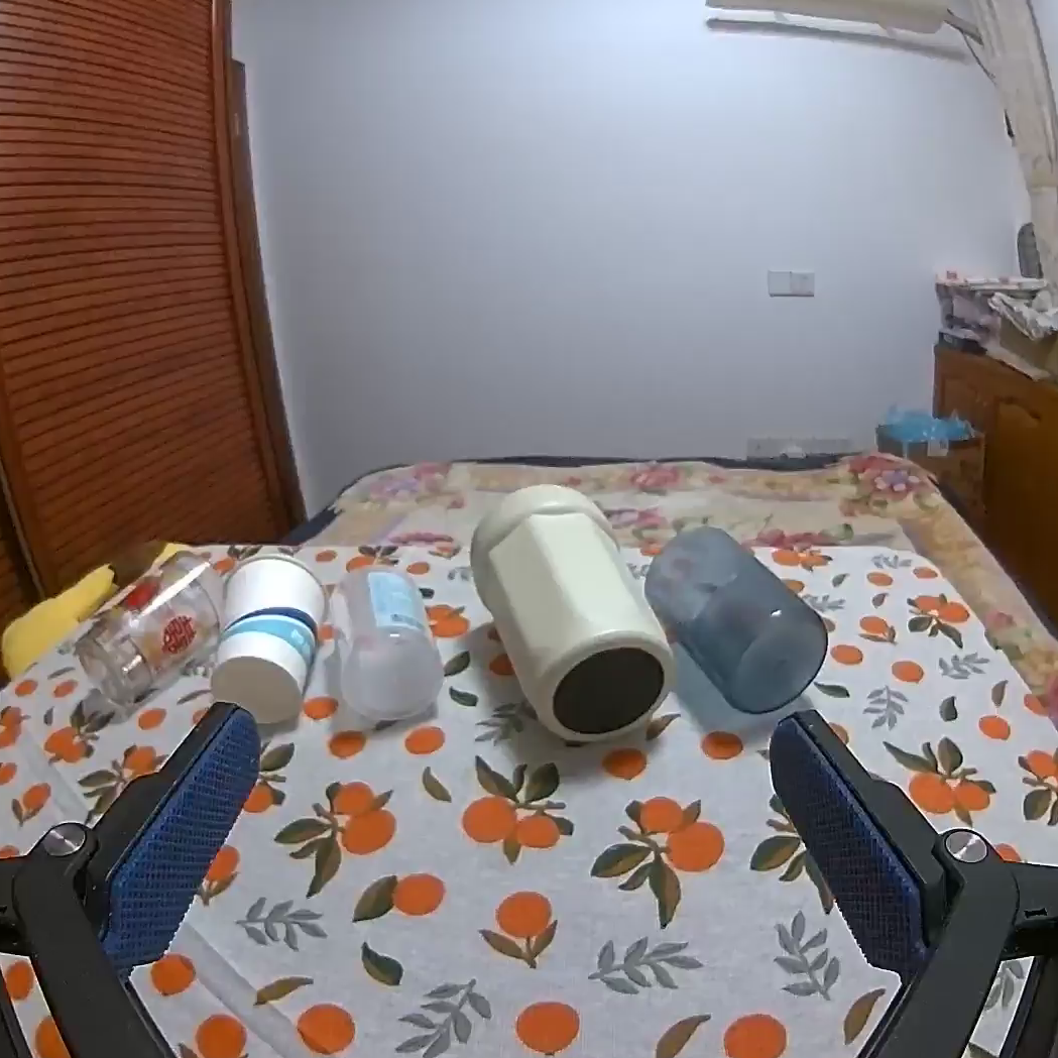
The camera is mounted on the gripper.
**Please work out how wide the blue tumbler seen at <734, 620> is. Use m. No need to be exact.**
Approx. 0.06 m

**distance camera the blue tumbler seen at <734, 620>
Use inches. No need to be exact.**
Approx. 11 in

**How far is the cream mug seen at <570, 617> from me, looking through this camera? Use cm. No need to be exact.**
Approx. 28 cm

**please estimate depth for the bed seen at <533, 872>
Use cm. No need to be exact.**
Approx. 22 cm

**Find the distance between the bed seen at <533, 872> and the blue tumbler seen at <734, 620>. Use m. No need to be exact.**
Approx. 0.15 m

